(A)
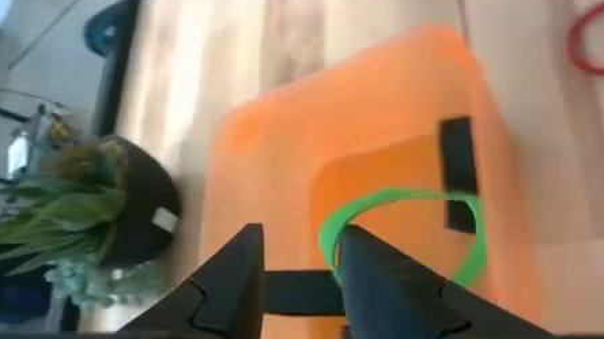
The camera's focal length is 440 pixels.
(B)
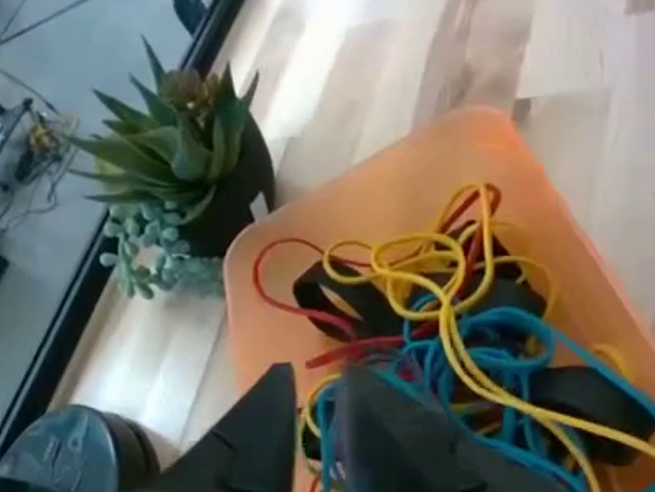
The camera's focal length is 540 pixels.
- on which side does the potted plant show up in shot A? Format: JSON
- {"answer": "left"}
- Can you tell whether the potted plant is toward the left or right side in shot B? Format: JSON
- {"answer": "left"}
